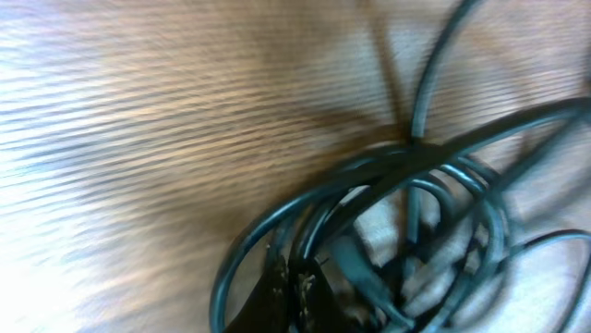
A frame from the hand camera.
Between pixel (421, 213) and pixel (338, 141), the object deeper in the scene is pixel (421, 213).
The distance from the camera to pixel (391, 201) comes out to 13.0 centimeters.
Of pixel (158, 245) and pixel (541, 212), nearest the camera position is pixel (158, 245).
distance from pixel (338, 141) to pixel (428, 269) is roughly 8.1 centimeters
The additional distance from the camera to pixel (428, 269), beyond pixel (372, 19), is 3.5 centimeters.
